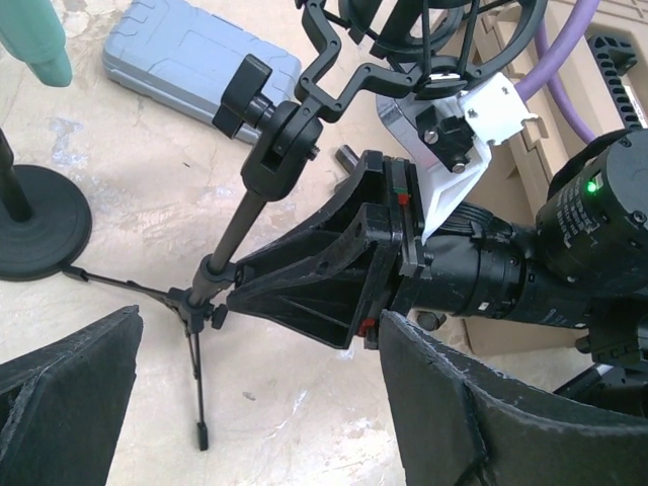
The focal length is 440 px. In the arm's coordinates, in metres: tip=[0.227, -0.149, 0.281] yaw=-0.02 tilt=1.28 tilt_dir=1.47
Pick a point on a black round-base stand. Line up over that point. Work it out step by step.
Black round-base stand: pixel (16, 250)
Spot straight below the gripper: (182, 394)
Error right in the picture ≈ -0.152 m
Error up in the picture ≈ 0.108 m
Picture right, in the arm's axes = (cos(yaw), sin(yaw)) = (cos(-0.02), sin(-0.02)) = (1.000, -0.020)
Picture up, in the arm's axes = (-sin(yaw), cos(yaw)) = (0.020, 1.000)
Move = error right × picture right + error up × picture up = -0.152 × (1.000, -0.020) + 0.108 × (0.020, 1.000) = (-0.150, 0.111) m
Target = tip + move = (0.227, -0.149) + (-0.150, 0.111) = (0.077, -0.038) m
Length of the move = √((-0.150)² + 0.111²) = 0.187 m
Lined up already (within 0.02 m)? 0.187 ≥ 0.02, so no
